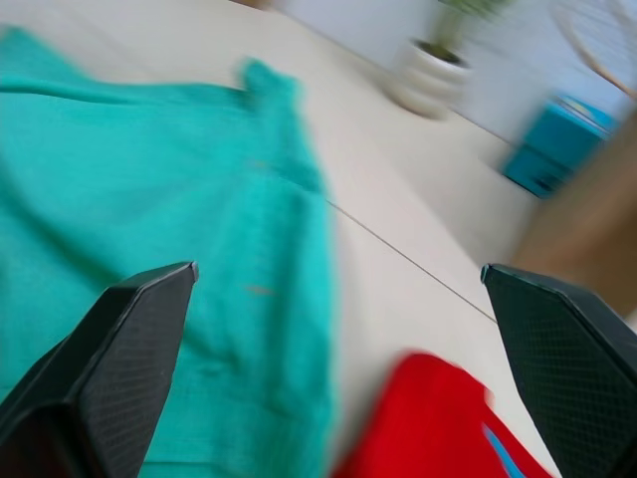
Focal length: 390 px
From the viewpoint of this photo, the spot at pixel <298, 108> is 0.40 m away.
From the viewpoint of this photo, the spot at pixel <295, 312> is 0.20 m away.
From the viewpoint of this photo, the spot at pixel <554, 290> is 0.07 m away.
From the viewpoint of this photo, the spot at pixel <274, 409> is 0.16 m away.
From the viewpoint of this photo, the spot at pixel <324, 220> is 0.27 m away.
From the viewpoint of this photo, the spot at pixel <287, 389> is 0.17 m away.
